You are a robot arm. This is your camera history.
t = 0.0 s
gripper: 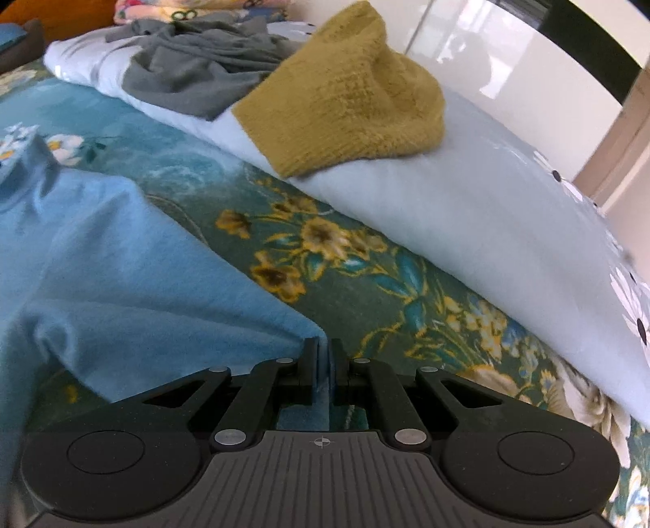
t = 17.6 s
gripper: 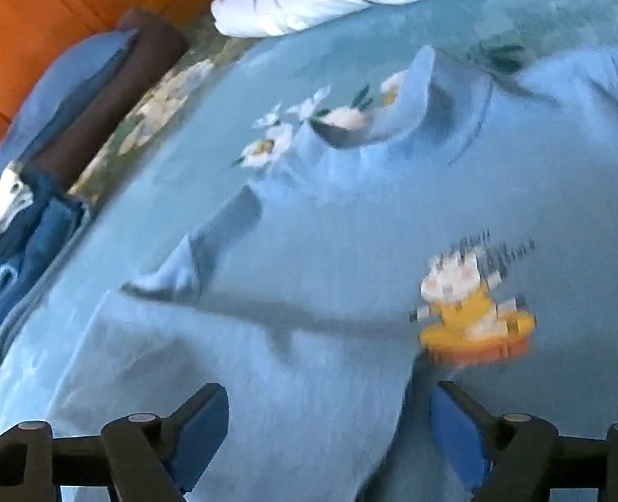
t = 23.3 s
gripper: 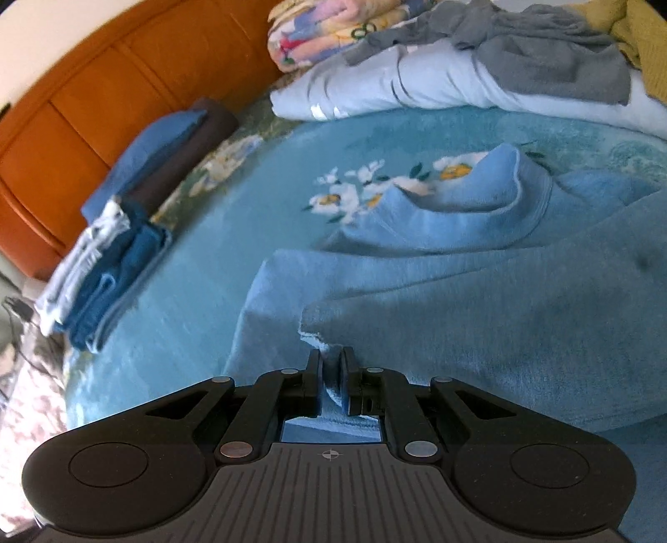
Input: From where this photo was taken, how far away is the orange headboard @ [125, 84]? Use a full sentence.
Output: Measured from the camera, the orange headboard @ [125, 84] is 63.7 cm away.
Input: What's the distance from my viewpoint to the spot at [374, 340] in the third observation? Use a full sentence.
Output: By my estimate, the spot at [374, 340] in the third observation is 15.1 cm from the camera.
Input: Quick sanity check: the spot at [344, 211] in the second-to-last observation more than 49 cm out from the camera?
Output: no
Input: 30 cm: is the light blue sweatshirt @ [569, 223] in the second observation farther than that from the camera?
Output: no
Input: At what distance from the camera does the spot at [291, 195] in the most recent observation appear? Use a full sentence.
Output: In camera coordinates, the spot at [291, 195] in the most recent observation has a depth of 36.1 cm.
